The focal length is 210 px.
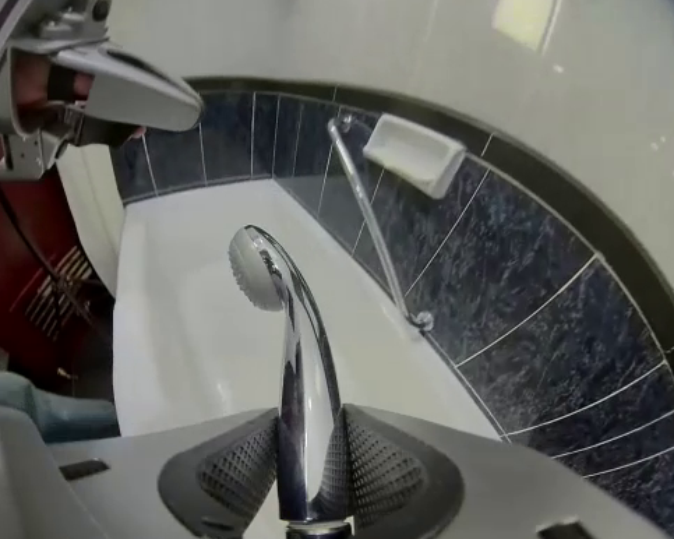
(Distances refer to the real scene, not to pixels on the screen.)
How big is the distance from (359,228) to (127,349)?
0.73 meters

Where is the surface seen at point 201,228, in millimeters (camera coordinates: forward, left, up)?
(697, 501, 166)

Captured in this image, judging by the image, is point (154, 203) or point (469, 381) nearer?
point (469, 381)

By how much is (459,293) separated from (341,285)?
334 mm

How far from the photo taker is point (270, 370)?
433 millimetres

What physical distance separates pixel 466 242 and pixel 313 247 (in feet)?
1.59

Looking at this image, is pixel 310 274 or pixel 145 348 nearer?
pixel 145 348

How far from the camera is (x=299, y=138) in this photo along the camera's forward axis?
0.78 metres

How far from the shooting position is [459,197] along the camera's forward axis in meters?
0.39

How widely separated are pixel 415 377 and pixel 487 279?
0.29 m

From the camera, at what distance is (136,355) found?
355 millimetres

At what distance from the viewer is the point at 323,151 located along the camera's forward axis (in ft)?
2.26

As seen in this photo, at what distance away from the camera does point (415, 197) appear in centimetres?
47.7

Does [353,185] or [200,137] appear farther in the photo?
[200,137]

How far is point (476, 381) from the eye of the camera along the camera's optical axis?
432 millimetres

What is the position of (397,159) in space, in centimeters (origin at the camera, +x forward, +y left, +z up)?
(44.4, -13.4, 24.3)

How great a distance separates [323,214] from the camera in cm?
79.4

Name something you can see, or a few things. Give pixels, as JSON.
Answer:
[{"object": "handle", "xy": [302, 381]}]
